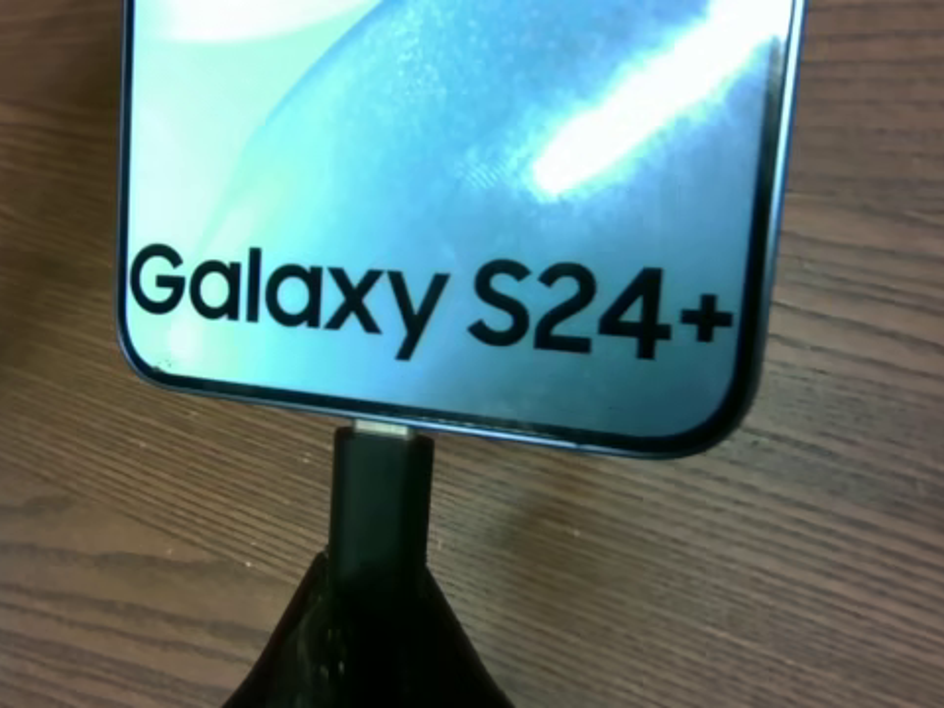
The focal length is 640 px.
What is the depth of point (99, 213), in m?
0.279
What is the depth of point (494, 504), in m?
0.204
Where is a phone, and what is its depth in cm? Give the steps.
Position in the image: (455, 185)
Opposite edges: (120, 216), (777, 229)
Span in pixels = √((777 − 120)² + (229 − 216)²) = 657 px
Physical span ≈ 7.3 cm
Depth = focal length × physical span ÷ span in pixels = 640 × 7.3 ÷ 657 = 7.1 cm
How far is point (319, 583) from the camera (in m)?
0.079
